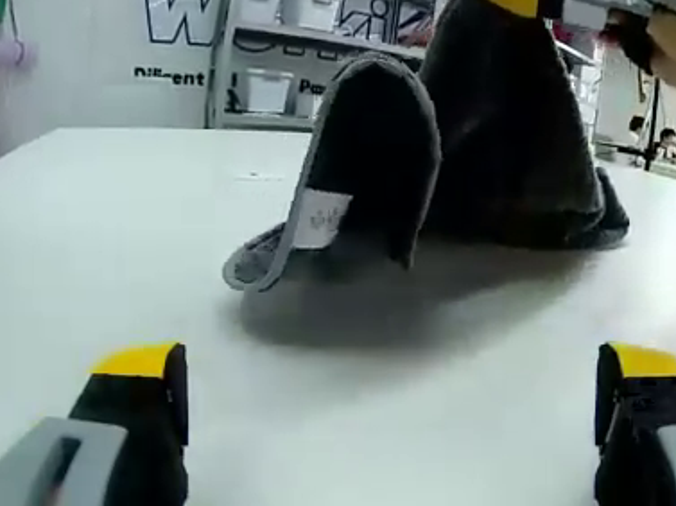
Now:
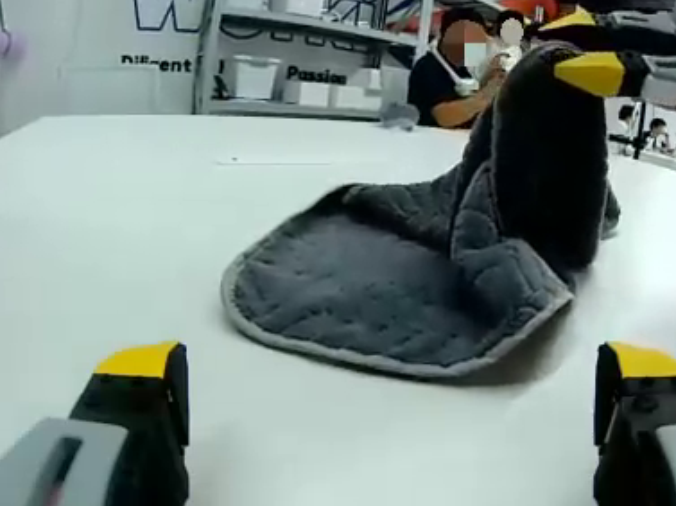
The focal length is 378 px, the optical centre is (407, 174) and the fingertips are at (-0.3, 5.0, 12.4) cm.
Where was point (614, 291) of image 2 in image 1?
[616, 297]
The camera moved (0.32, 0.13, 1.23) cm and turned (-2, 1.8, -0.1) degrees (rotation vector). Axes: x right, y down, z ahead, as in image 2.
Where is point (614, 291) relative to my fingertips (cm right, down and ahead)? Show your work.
Same point in image 1: (616, 297)
Lens distortion: too large to triangulate
Depth by eye ≈ 26.9 cm
Right of the camera ≈ 17.2 cm
Down from the camera ≈ 9.7 cm
From the fingertips = (right, down, depth) - fingertips = (17.2, 9.7, 26.9) - (-0.3, 5.0, 12.4) = (17.5, 4.7, 14.5) cm
Between the fingers? no
